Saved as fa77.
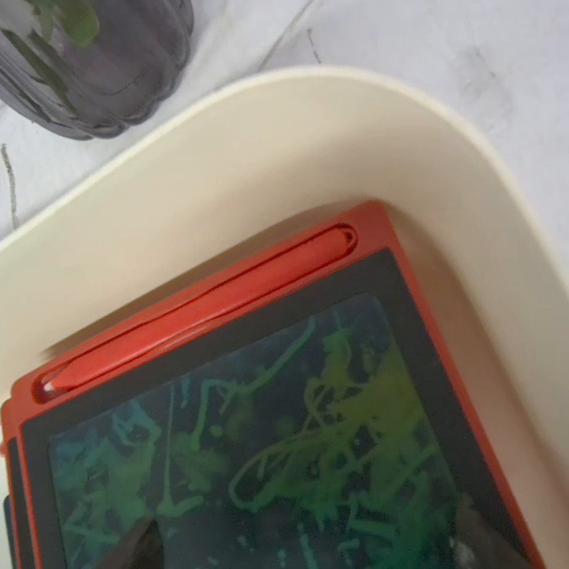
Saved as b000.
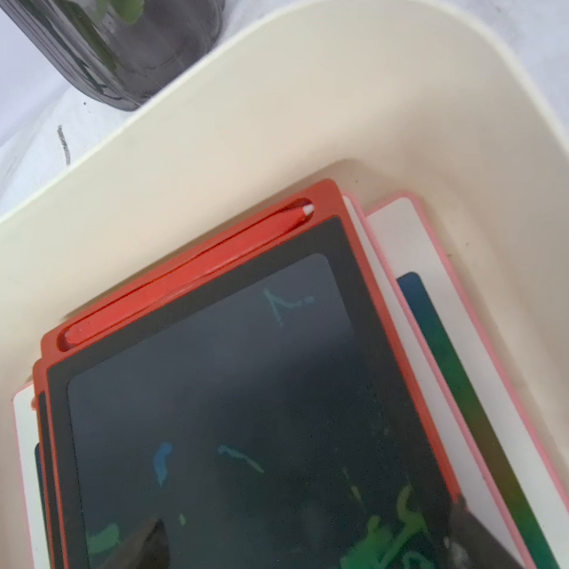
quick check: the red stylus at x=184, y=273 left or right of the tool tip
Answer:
Left.
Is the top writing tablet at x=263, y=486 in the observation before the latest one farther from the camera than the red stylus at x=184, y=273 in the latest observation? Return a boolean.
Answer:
False
